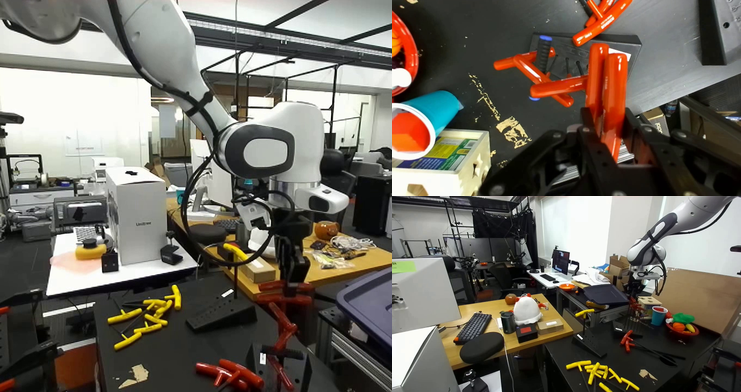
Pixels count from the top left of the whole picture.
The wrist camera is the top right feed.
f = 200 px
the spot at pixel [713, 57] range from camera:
0.393 m
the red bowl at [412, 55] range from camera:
0.347 m
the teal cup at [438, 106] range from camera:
0.360 m
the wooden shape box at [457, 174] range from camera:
0.319 m
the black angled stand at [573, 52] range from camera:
0.387 m
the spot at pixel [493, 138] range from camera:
0.462 m
